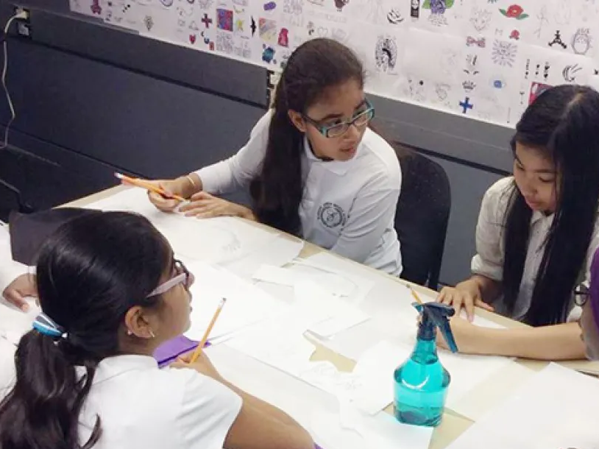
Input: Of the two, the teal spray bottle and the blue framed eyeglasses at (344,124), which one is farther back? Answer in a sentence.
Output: That would be the blue framed eyeglasses.
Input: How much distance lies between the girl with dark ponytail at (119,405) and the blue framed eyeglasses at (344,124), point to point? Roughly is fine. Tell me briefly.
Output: Around 1.0 metres, point to point.
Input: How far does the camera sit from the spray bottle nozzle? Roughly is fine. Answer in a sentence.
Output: The spray bottle nozzle sits about 2.0 metres away.
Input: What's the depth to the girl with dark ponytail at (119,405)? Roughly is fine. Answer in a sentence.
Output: Its depth is about 1.9 metres.
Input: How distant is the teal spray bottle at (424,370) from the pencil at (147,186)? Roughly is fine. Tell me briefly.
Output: 1.0 metres
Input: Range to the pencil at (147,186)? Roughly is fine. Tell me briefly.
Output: Roughly 2.9 metres from the viewpoint.
